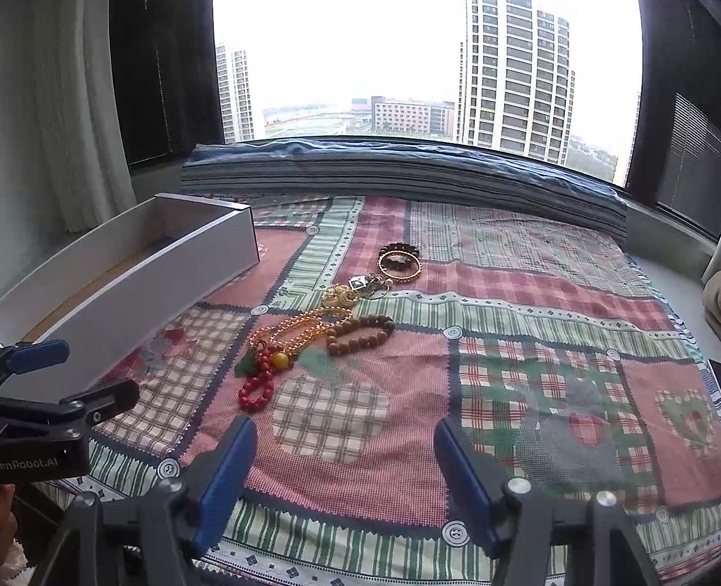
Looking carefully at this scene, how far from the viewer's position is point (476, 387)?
30.4cm

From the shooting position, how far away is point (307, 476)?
0.231m

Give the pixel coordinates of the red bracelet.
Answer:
(257, 386)

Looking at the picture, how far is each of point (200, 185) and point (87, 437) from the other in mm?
857

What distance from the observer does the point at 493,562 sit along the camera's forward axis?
0.525 feet

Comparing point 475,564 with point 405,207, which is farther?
point 405,207

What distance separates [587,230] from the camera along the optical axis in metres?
0.638

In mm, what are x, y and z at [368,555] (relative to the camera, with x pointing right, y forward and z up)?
(8, 176, -187)

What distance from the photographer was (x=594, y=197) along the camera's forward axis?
0.627 m

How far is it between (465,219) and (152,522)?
68.9 cm

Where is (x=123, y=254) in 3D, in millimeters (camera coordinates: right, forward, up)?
(-494, 544, 97)

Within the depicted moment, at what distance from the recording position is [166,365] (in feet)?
1.061

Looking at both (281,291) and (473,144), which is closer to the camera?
(281,291)

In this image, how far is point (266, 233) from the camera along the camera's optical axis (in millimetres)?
596

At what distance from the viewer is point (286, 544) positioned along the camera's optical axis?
17.8 cm

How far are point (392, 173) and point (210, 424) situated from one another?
638 millimetres

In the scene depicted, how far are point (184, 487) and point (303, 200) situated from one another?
71.4 cm
